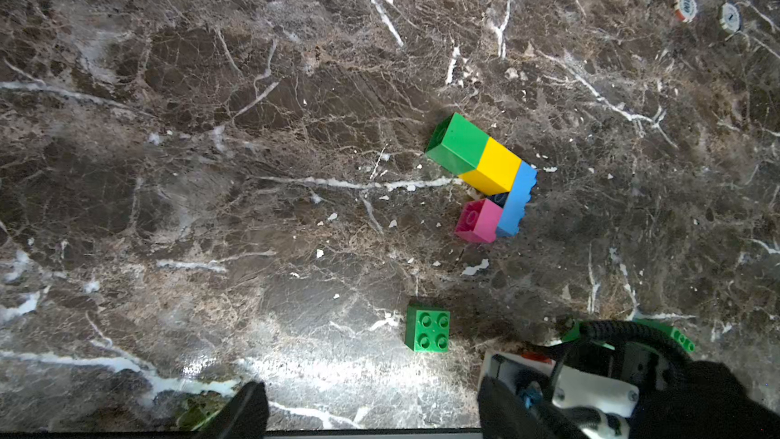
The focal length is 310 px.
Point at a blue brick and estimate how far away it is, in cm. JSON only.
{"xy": [525, 179], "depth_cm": 27.6}
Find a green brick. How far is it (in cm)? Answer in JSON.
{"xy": [428, 321], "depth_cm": 25.3}
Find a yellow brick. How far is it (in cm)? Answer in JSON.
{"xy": [492, 177], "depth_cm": 26.7}
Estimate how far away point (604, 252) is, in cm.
33.8
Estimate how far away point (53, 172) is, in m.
0.207
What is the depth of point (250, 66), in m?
0.246
